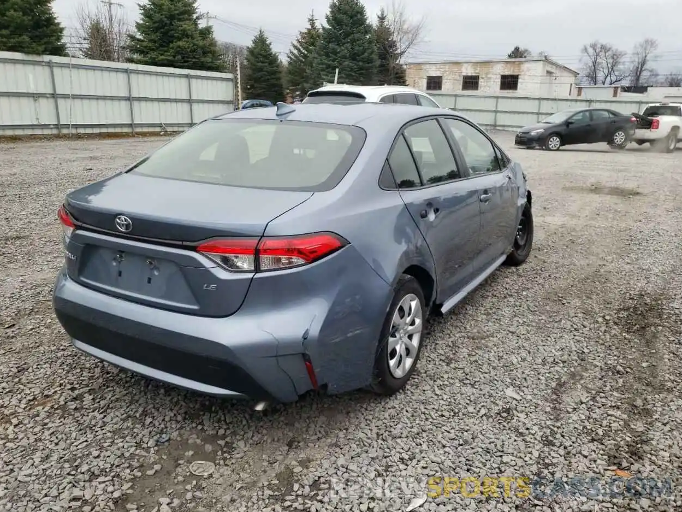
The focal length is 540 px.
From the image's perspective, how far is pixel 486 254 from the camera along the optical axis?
13.8 ft

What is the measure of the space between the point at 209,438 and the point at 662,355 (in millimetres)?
2952

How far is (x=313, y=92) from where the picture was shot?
35.0 feet

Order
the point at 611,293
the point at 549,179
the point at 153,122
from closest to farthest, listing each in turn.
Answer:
the point at 611,293
the point at 549,179
the point at 153,122

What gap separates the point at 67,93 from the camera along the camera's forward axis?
1820 cm

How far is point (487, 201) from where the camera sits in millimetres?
4036

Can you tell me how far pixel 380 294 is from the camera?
2635 millimetres

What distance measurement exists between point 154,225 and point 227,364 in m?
0.69

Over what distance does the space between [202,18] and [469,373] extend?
34.6 m

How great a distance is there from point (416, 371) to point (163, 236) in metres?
1.77

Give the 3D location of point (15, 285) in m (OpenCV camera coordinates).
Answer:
(-2.73, 0.25, 4.50)

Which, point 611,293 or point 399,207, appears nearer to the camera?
point 399,207

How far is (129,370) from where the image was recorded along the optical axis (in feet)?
8.42

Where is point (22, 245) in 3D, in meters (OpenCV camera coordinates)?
(-3.36, -0.12, 5.67)

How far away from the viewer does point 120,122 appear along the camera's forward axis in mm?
20042

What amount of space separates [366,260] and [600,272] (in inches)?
145

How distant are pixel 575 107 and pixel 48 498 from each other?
3146 centimetres

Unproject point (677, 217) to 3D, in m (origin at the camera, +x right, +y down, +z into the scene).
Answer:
(4.91, -0.56, 7.86)

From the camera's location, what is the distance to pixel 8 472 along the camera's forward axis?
2.37 meters

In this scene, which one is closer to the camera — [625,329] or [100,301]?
[100,301]

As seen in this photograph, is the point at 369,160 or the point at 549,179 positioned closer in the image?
the point at 369,160

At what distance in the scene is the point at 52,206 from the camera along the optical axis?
7438 millimetres

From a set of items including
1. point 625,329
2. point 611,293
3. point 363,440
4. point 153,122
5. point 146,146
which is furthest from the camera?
point 153,122
